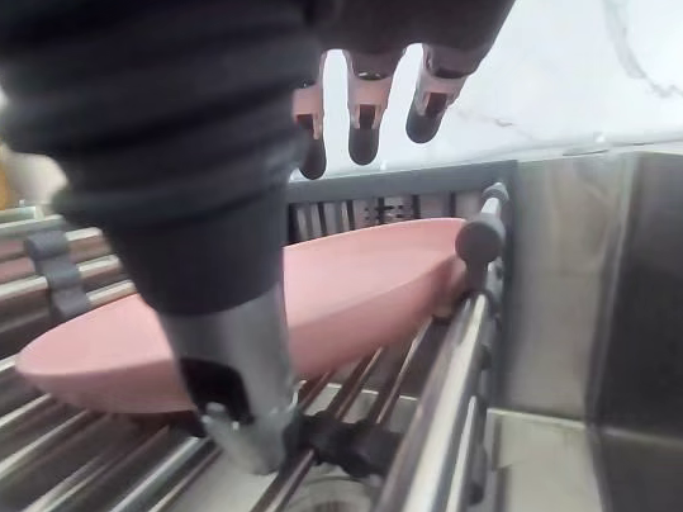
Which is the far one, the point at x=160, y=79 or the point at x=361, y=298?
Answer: The point at x=361, y=298
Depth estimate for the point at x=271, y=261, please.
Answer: 61 millimeters
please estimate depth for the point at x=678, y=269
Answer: 202 millimeters
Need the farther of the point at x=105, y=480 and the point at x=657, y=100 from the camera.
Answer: The point at x=657, y=100
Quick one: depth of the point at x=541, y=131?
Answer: 400 millimeters
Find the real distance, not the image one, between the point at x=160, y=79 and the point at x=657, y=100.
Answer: 452 millimeters
